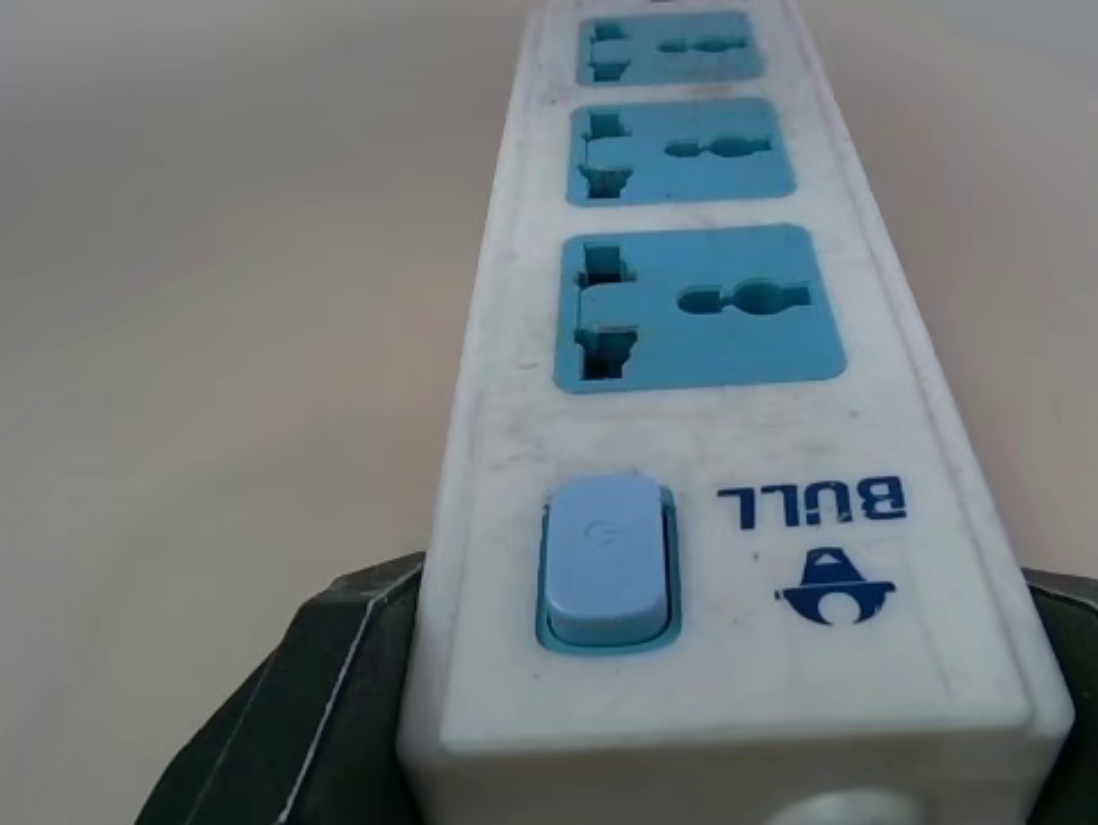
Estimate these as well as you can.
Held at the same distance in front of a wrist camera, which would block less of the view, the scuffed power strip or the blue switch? The blue switch
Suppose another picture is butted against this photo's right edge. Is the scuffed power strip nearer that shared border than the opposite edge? Yes
